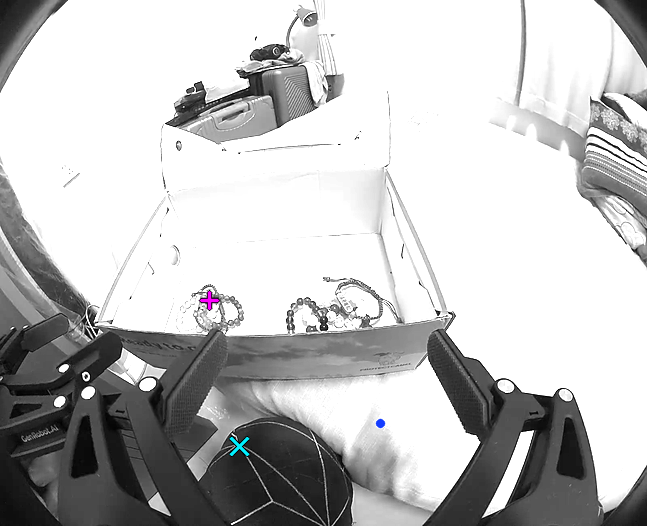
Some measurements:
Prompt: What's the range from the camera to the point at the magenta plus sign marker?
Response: I'd say 31.4cm.

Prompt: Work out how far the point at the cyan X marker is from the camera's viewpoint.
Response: Roughly 19.9cm from the viewpoint.

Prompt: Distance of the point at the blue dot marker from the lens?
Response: About 21.8cm from the camera.

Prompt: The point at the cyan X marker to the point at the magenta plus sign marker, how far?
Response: Estimated: 19.7cm.

